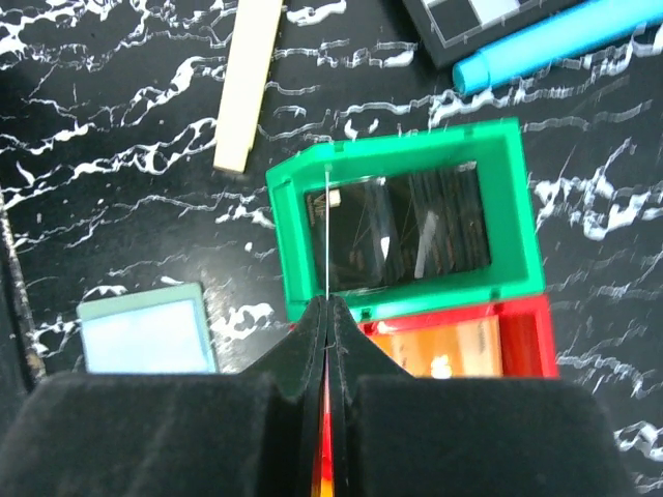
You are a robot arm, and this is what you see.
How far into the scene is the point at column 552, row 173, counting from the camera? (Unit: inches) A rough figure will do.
14 inches.
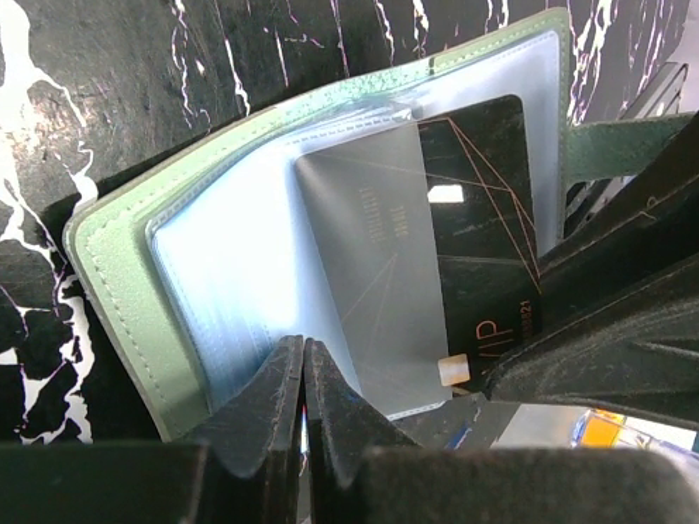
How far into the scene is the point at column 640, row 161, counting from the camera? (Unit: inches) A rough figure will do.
7 inches.
